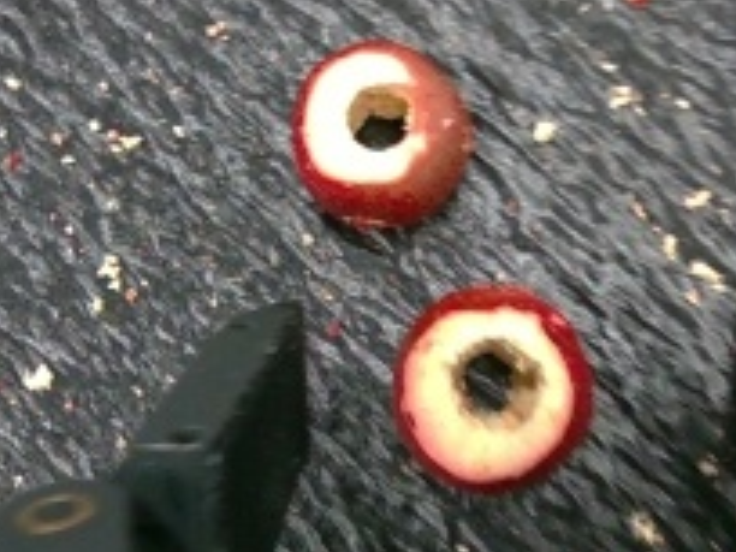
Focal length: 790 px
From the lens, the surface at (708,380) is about 0.123 m away.
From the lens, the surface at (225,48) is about 0.144 m away.
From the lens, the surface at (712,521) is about 0.120 m away.
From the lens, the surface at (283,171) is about 0.142 m away.
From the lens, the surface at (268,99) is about 0.143 m away.
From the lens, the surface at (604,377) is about 0.127 m away.
